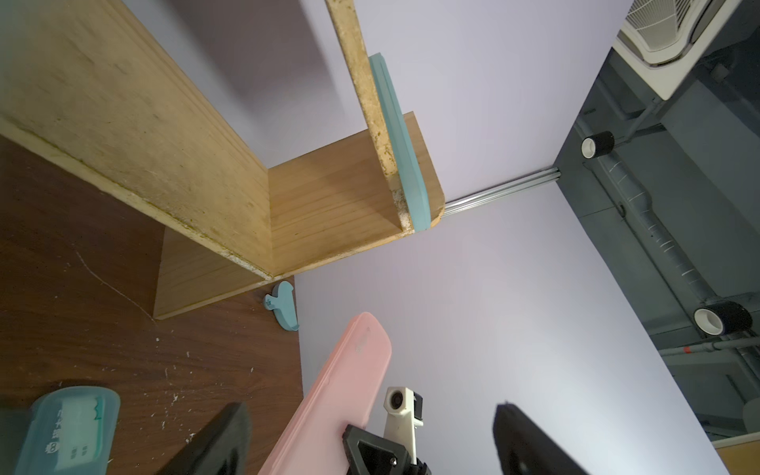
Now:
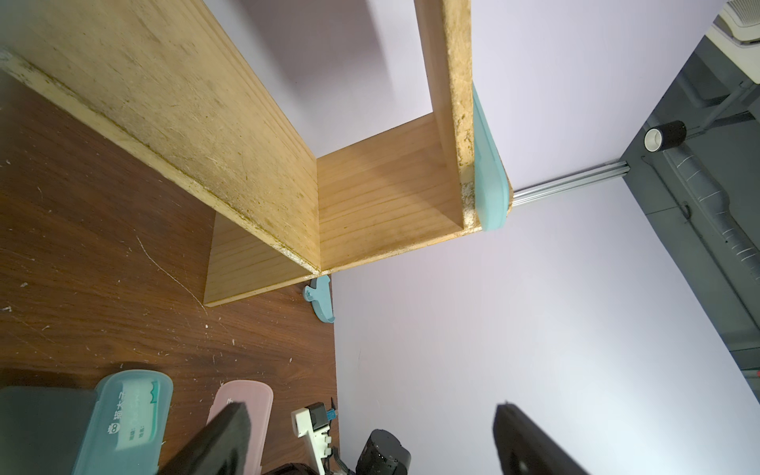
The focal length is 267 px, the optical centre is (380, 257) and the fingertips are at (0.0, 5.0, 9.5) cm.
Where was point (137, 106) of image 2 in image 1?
[69, 124]
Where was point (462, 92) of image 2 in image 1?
[373, 114]
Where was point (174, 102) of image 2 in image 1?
[109, 119]
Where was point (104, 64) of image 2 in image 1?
[33, 86]
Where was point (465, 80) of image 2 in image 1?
[374, 105]
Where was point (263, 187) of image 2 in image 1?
[208, 197]
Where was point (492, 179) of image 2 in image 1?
[413, 185]
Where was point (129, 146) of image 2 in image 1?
[61, 162]
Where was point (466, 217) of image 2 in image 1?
[402, 220]
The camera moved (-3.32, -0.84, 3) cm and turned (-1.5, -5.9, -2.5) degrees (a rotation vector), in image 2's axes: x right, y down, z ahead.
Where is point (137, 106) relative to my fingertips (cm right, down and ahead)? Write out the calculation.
In image 1: (69, 124)
Lens distortion: small, but non-square pixels can throw off triangulation
Depth ≈ 18.1 cm
Right of the camera ≈ -16.5 cm
Down from the camera ≈ -9.6 cm
Offset = (right, down, depth) − fingertips = (-16.5, -9.6, 18.1) − (0.0, 5.0, 9.5) = (-16.5, -14.6, 8.6) cm
Would closing now pinch that exact spot? no
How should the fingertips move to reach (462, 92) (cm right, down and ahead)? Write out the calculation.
In image 1: (373, 114)
Lens distortion: small
Corrected for the turn = (373, 114) rotated by (1.5, 5.9, 2.5) degrees = (407, 105)
Parallax in x = 407 − 462 = -55 px
Pixels from centre = 407 − 380 = 27 px
Depth = (focal length × move right − pixels from centre × move ahead) / parallax = (267 × (-3.32) − 27 × 3) / (-55) = (-886.44 − 81) / (-55) = -967.44 / (-55) = 17.6 cm
Right of the camera ≈ 5.4 cm
Down from the camera ≈ -10.2 cm
Offset = (right, down, depth) − fingertips = (5.4, -10.2, 17.6) − (0.0, 5.0, 9.5) = (5.4, -15.2, 8.1) cm
Would closing now pinch that exact spot? no
